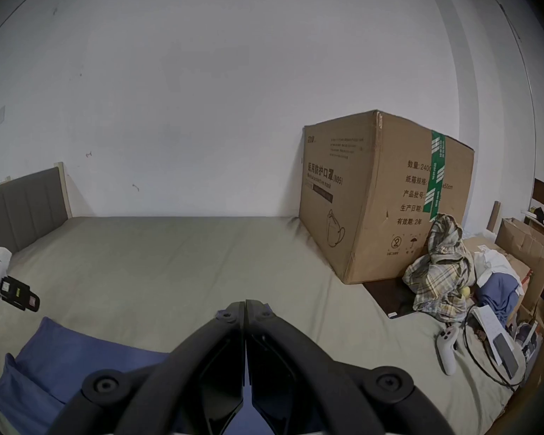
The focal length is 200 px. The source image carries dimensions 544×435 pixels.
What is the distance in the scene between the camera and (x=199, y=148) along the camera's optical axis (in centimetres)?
91.5

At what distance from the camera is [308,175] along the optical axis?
37.15 inches

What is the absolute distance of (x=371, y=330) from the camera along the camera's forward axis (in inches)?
15.45

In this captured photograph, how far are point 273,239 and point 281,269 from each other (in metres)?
0.208

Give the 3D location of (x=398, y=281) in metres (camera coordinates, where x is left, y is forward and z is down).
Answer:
(-0.428, 0.568, 0.211)

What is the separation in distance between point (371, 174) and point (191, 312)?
0.551 metres

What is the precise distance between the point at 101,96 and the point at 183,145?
627 millimetres

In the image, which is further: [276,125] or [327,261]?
[276,125]

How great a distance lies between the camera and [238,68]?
2.615ft

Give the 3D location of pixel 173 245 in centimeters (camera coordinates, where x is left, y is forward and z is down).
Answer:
(37.6, 70.0, 10.9)

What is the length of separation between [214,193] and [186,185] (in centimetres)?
15.3

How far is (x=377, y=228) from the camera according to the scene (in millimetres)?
508

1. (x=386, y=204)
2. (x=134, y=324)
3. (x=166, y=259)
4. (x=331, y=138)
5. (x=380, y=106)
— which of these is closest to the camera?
(x=134, y=324)

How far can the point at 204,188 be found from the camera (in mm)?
990

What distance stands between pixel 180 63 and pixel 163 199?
29.11 inches

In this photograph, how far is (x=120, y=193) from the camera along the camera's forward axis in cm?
91.5

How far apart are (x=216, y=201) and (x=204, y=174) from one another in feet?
0.515

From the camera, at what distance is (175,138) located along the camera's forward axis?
876mm

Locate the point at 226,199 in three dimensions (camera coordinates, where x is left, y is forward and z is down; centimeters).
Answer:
(23.9, 103.0, -9.8)

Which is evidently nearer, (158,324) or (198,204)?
(158,324)

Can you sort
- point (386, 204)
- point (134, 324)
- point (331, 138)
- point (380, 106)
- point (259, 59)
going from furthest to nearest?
point (380, 106) > point (259, 59) > point (331, 138) > point (386, 204) > point (134, 324)

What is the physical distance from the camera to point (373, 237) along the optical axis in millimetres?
517

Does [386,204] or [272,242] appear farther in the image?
[272,242]
